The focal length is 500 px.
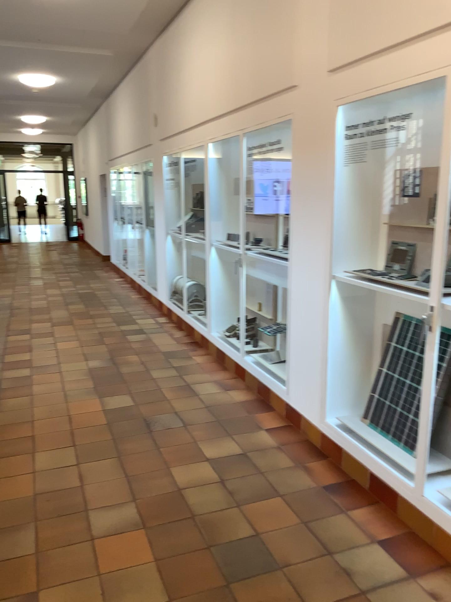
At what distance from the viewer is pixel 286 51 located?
3.23 metres

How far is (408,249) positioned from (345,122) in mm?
866

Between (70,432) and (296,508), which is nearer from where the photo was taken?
(296,508)

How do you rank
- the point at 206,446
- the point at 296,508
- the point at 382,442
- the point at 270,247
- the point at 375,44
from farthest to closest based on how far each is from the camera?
1. the point at 270,247
2. the point at 206,446
3. the point at 382,442
4. the point at 296,508
5. the point at 375,44

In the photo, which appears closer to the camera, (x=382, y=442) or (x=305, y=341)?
(x=382, y=442)

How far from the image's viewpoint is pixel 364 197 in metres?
3.15

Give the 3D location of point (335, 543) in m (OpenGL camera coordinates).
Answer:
(0.53, -1.18, -2.37)

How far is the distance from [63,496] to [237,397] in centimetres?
168

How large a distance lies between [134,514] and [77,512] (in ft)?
0.97

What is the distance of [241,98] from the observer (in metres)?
3.90

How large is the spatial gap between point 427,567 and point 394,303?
4.51 ft

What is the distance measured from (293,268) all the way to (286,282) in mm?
138

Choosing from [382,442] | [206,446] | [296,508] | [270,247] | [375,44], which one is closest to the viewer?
[375,44]

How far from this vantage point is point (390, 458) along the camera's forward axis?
2.72 m

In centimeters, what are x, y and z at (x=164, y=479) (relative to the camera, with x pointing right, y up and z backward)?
(-35, -107, -289)

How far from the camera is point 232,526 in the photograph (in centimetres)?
248

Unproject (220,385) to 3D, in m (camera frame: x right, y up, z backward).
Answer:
(-0.03, -0.79, -4.30)

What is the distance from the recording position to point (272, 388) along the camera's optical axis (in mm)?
3938

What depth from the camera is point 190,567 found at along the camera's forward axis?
7.27 ft

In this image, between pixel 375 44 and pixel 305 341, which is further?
pixel 305 341

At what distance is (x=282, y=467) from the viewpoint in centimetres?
301

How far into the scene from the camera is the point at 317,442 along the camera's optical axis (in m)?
3.26

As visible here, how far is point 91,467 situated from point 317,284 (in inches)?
70.4
